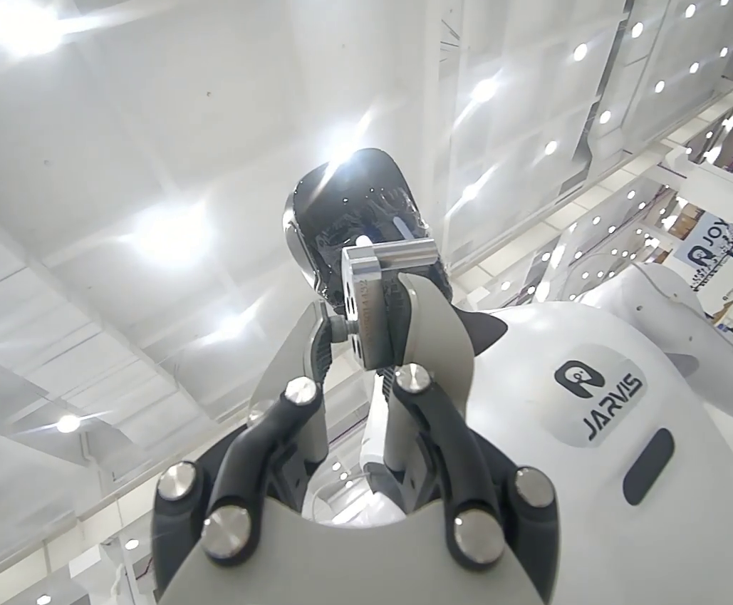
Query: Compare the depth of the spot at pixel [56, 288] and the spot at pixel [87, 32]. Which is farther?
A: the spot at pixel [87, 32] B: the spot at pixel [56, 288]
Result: B
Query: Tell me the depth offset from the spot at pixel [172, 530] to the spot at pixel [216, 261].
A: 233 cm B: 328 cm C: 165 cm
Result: B
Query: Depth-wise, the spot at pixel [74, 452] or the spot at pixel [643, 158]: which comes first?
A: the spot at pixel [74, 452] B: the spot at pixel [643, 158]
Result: A
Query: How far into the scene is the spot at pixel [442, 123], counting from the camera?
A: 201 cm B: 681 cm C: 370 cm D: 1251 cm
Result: C
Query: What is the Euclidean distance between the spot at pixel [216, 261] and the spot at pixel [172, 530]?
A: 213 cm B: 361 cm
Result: B
